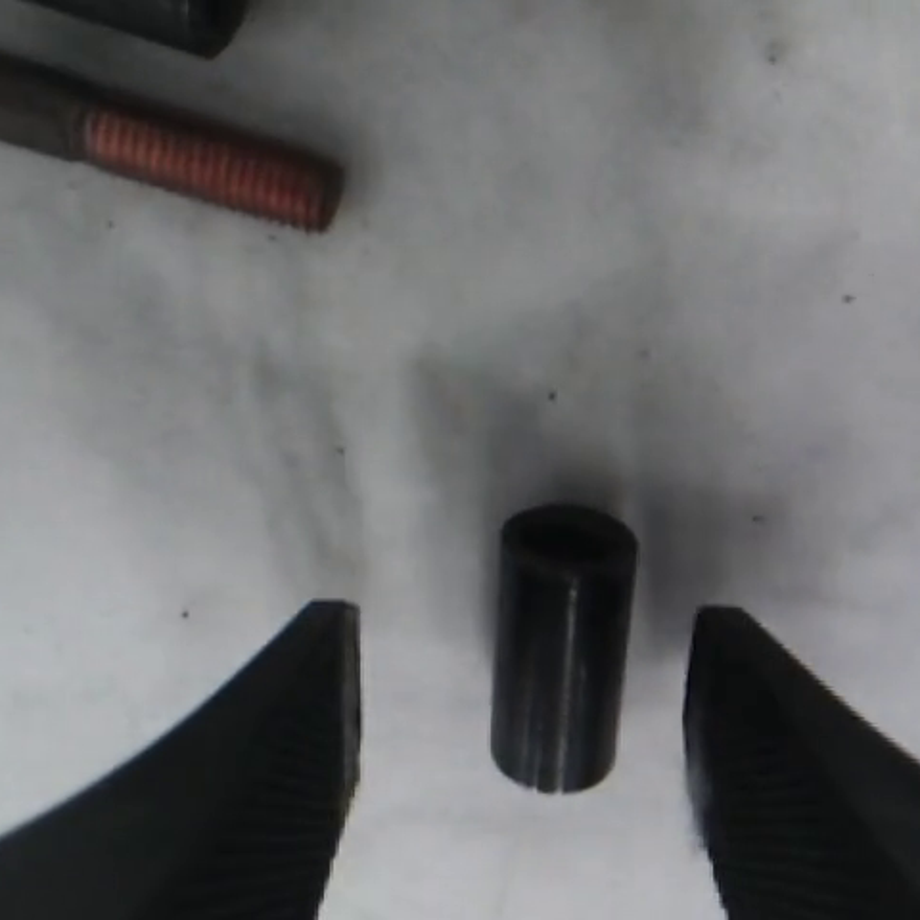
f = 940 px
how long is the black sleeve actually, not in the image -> about 3.7 cm
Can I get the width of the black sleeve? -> about 1.7 cm
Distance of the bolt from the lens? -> about 10.7 cm
